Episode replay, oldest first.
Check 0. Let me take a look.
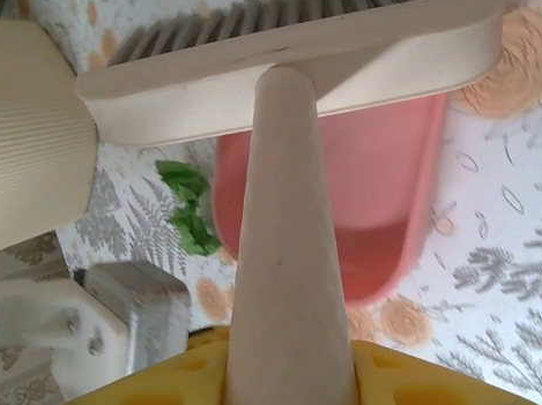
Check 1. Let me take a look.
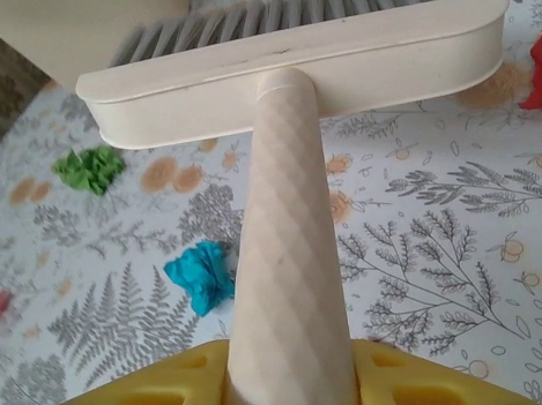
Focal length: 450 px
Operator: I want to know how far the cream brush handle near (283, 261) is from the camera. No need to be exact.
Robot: 90 millimeters
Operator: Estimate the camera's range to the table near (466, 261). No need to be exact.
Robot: 253 millimeters
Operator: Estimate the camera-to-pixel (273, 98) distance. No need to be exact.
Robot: 139 millimeters
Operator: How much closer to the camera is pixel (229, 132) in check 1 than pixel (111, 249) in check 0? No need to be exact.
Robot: 351 millimeters
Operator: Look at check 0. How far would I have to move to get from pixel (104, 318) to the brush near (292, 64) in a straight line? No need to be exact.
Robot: 107 millimeters
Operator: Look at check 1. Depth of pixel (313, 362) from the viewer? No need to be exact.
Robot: 76 millimeters
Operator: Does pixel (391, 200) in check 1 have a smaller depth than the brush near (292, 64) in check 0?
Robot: No
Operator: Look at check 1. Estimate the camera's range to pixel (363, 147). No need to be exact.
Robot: 333 millimeters
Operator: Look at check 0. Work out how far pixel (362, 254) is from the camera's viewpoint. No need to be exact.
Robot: 241 millimeters
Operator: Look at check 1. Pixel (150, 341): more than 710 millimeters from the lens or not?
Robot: No
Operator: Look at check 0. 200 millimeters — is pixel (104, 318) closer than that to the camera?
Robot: Yes
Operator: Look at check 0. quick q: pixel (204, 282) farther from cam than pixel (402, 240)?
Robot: Yes
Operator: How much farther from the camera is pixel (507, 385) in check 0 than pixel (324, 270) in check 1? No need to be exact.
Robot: 122 millimeters
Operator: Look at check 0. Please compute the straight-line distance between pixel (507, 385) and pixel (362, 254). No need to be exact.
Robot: 92 millimeters
